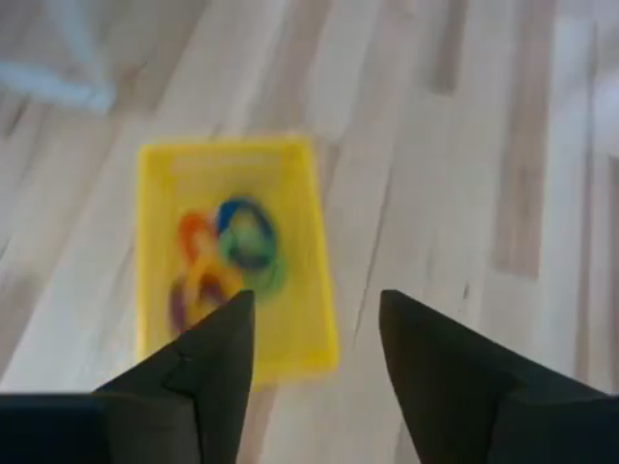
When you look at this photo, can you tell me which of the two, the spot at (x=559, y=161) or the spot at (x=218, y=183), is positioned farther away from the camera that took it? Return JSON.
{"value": "spot at (x=559, y=161)"}
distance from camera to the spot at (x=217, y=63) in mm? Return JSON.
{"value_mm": 366}
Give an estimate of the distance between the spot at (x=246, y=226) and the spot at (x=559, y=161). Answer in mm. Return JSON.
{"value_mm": 289}
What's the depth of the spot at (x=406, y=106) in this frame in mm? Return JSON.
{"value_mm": 383}
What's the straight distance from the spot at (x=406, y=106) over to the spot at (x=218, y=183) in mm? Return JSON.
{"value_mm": 185}
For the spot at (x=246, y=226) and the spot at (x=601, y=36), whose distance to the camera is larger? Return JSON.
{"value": "spot at (x=601, y=36)"}
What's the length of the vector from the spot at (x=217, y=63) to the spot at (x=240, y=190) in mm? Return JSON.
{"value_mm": 126}
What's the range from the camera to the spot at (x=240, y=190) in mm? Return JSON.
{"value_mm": 327}
